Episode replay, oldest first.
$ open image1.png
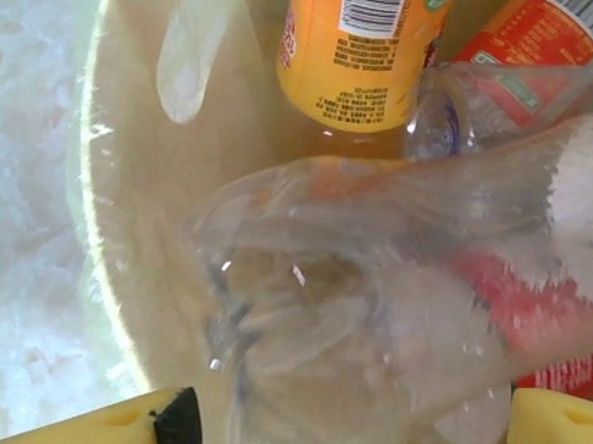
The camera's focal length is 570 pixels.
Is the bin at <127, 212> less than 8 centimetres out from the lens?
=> Nope.
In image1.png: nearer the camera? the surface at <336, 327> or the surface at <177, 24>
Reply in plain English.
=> The surface at <336, 327> is closest.
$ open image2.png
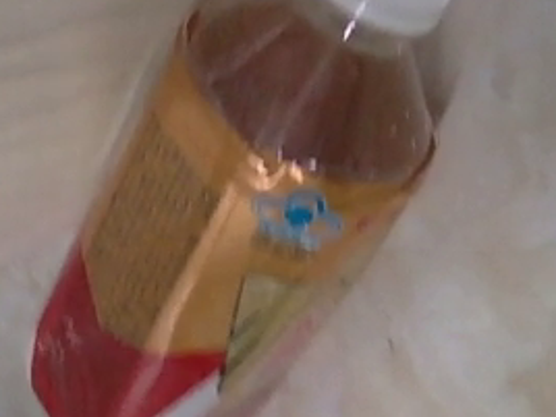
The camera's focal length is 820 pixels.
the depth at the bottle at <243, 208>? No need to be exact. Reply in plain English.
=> The camera is 17 centimetres from the bottle at <243, 208>.
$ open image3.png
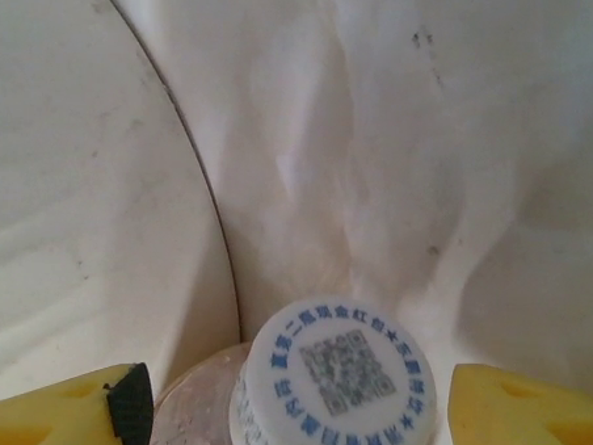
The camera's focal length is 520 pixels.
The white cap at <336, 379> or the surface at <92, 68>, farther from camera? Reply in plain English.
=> The more distant is the surface at <92, 68>.
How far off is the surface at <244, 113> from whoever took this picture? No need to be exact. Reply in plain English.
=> Looks like 12 centimetres.
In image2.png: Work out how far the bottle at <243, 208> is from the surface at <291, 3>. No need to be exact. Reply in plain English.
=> Looks like 4 centimetres.
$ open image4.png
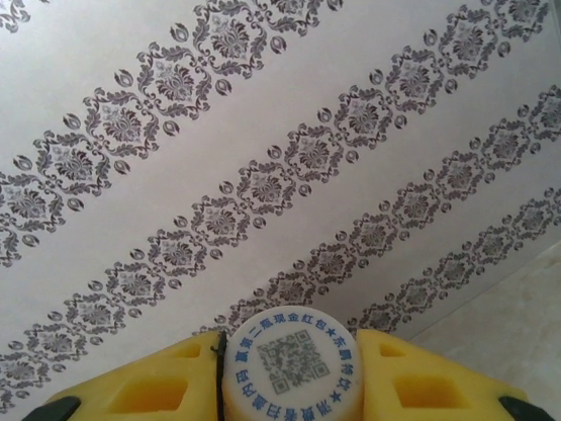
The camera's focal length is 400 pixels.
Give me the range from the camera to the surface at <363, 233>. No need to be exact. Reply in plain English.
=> Depth: 46 centimetres.
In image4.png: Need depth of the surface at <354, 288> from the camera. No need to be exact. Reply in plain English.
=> Around 51 centimetres.
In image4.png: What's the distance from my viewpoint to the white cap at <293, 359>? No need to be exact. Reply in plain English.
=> The camera is 8 centimetres from the white cap at <293, 359>.
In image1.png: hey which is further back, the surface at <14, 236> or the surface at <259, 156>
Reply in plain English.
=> Farther: the surface at <14, 236>
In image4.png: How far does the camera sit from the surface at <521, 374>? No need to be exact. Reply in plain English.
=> The depth is 46 centimetres.
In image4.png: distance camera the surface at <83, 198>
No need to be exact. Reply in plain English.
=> It's roughly 38 centimetres from the lens.
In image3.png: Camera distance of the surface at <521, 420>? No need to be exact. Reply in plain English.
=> Maybe 7 centimetres.
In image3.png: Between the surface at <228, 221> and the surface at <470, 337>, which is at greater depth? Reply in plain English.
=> The farther one is the surface at <228, 221>.
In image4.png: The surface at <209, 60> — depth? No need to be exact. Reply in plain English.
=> The camera is 34 centimetres from the surface at <209, 60>.
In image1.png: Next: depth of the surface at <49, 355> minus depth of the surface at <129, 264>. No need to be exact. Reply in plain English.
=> The surface at <49, 355> sits 34 centimetres further back.
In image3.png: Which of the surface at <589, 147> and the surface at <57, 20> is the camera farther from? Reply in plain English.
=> The surface at <57, 20> is the more distant one.
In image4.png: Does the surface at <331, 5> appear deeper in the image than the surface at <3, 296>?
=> Nope.
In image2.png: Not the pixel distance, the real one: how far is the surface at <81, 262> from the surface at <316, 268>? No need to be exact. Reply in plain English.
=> That's roughly 7 centimetres.
